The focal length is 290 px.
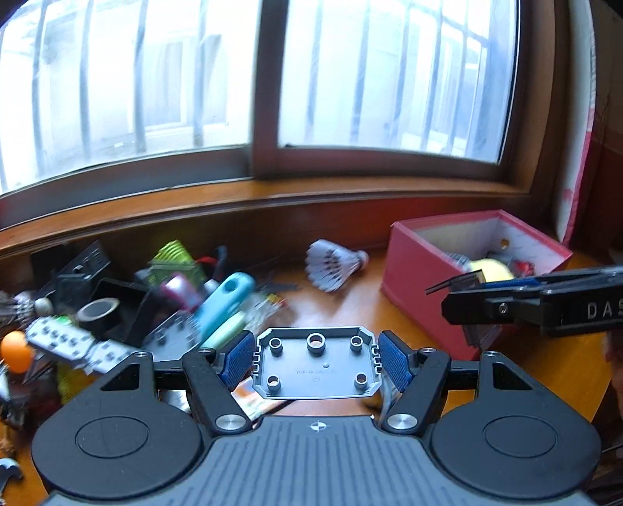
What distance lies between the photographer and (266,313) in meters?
0.287

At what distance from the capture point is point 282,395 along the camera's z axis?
128 mm

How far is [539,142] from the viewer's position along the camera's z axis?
1.949 ft

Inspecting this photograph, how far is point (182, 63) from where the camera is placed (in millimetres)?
405

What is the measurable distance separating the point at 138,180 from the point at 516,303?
50.3 cm

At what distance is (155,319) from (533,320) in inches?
11.54

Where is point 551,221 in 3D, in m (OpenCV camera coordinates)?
(0.770, -0.151, 0.735)

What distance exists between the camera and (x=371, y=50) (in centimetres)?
53.5

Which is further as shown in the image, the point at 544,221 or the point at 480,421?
the point at 544,221

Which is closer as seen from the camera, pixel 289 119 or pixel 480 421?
pixel 480 421

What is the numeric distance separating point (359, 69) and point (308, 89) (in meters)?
0.137

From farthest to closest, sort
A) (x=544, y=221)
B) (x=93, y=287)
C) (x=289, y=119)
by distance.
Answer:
1. (x=544, y=221)
2. (x=289, y=119)
3. (x=93, y=287)

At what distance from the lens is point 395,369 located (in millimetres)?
115

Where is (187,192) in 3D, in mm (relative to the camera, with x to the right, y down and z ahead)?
(-192, -109, 386)

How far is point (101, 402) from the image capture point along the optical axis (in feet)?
0.180

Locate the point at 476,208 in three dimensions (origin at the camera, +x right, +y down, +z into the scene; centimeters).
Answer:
(34.6, -13.0, 57.1)

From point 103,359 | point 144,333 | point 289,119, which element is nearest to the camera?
point 103,359

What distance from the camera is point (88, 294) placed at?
0.259 m

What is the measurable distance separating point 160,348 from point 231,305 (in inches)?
3.27

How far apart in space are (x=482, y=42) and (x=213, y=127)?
0.836 m

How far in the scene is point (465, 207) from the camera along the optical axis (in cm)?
55.4

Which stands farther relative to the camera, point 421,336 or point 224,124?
point 224,124

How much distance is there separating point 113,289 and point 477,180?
0.806m
